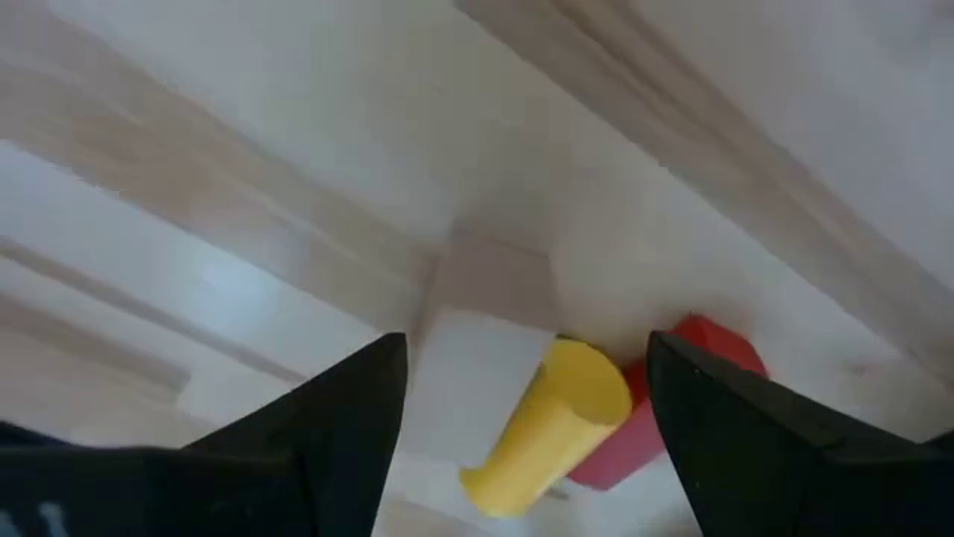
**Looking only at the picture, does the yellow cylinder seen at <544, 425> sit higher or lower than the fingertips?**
lower

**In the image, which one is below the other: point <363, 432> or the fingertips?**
point <363, 432>

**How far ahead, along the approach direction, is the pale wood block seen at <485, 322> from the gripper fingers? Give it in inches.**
0.2 in

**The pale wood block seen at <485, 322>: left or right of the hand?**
left

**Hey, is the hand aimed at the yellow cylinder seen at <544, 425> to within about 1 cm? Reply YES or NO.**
NO

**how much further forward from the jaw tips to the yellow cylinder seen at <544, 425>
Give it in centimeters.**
1.7 cm

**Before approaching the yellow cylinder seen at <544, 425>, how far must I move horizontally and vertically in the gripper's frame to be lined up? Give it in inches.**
right by 0.3 in and down by 1.3 in

